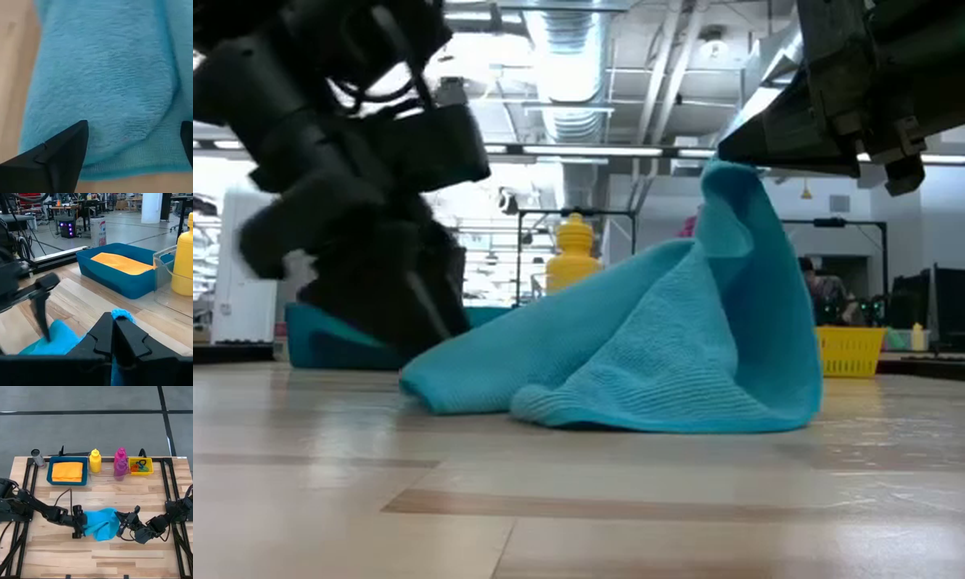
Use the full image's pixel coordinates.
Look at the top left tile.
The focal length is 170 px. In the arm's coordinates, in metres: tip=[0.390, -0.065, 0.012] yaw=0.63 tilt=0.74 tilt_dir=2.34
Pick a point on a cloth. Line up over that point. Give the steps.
Cloth: at (125, 96)
Going straight down, the gripper lands at: (137, 130)
Error right in the image ~ -0.007 m
Error up in the image ~ 0.023 m
Image right, in the arm's axes = (cos(yaw), sin(yaw)) = (cos(0.63), sin(0.63)) = (0.808, 0.589)
Image up, in the arm's axes = (-sin(yaw), cos(yaw)) = (-0.589, 0.808)
Move = error right * image right + error up * image up = -0.007 * (0.808, 0.589) + 0.023 * (-0.589, 0.808) = (-0.019, 0.014) m
New position = tip + move = (0.390, -0.065) + (-0.019, 0.014) = (0.371, -0.051) m
Length of the move = sqrt((-0.019)**2 + 0.014**2) = 0.024 m
Already lined up (within 0.02 m)? 0.024 >= 0.02, so no
